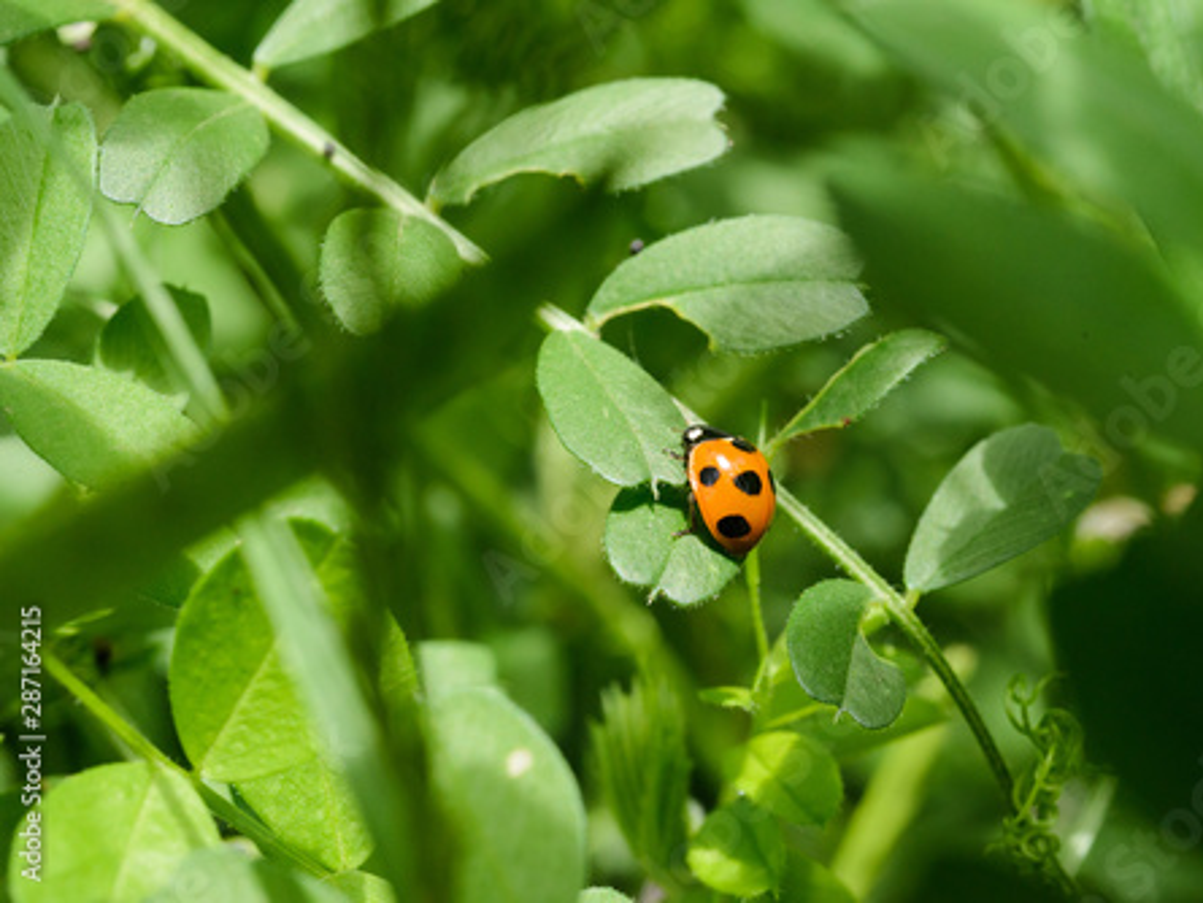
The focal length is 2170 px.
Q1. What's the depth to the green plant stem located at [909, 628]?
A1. 113mm

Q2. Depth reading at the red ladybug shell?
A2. 118mm

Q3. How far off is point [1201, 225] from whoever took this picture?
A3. 86mm

